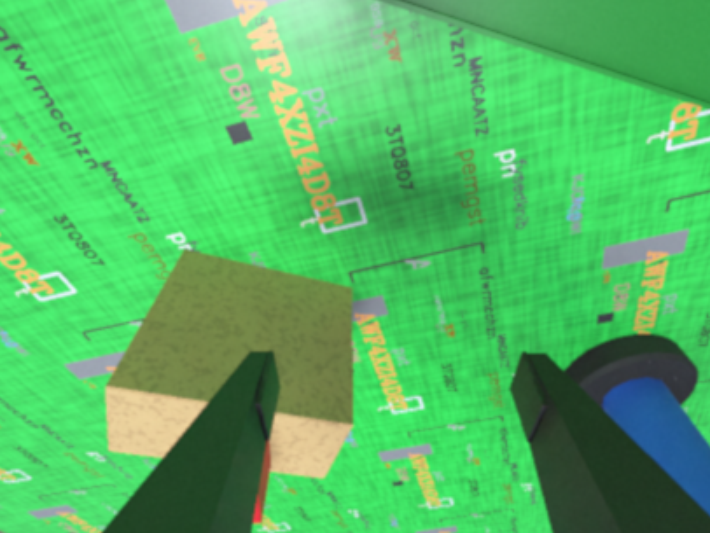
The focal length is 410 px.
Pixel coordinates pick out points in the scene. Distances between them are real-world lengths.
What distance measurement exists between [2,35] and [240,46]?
0.317 feet

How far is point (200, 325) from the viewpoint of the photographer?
195 millimetres

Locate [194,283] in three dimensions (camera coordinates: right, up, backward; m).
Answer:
(-0.083, -0.009, -0.215)

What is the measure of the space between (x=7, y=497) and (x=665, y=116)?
607 millimetres

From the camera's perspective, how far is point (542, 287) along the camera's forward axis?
255mm

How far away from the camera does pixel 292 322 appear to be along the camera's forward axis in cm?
21.5

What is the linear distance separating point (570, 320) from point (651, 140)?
0.413ft

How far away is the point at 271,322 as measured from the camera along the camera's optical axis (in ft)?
0.691

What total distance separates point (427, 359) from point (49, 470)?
0.357 metres

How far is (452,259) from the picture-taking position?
0.789 ft

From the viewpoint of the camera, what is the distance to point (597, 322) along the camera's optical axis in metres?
0.275

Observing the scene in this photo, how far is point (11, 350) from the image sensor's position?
11.16 inches

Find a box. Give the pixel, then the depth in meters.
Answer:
(215, 338), 0.193 meters

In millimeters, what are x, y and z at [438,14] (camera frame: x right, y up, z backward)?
(31, 93, -145)

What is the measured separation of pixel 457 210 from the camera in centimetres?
22.0
